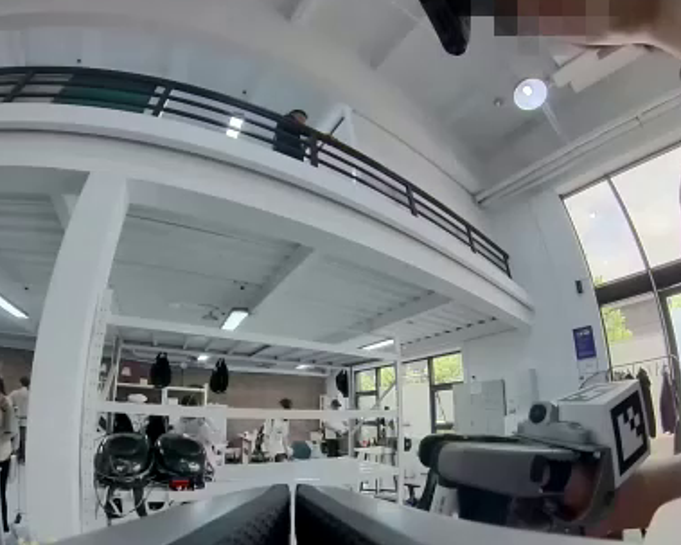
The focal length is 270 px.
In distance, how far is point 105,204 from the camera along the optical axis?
1.119 meters

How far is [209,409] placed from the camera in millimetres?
1109

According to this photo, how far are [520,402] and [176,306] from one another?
521.9 cm

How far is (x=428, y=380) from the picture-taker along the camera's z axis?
211.87 inches

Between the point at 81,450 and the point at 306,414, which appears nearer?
the point at 81,450

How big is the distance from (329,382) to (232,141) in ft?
20.680

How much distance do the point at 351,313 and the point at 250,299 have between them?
60.47 inches

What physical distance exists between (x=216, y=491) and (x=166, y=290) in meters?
2.707

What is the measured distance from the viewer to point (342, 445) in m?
4.576

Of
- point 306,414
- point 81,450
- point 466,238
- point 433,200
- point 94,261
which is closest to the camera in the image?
point 81,450

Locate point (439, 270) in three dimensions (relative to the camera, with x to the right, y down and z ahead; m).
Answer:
(0.932, -0.039, 2.616)

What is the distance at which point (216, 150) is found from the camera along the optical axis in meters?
1.556

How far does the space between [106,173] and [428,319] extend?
4438 mm

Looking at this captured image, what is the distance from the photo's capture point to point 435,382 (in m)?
5.329

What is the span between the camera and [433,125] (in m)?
4.257

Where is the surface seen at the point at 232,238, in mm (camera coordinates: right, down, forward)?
(-916, -327, 2282)

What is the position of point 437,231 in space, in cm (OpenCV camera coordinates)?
(93.1, -41.6, 269.9)

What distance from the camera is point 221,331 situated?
131.6 cm

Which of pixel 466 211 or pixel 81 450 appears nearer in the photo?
pixel 81 450

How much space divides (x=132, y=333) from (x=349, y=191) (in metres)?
1.778

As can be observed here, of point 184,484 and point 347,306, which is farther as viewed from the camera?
point 347,306

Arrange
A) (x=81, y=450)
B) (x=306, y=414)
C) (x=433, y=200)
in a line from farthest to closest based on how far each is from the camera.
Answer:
(x=433, y=200) > (x=306, y=414) > (x=81, y=450)

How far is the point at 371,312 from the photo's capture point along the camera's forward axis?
4.048 meters
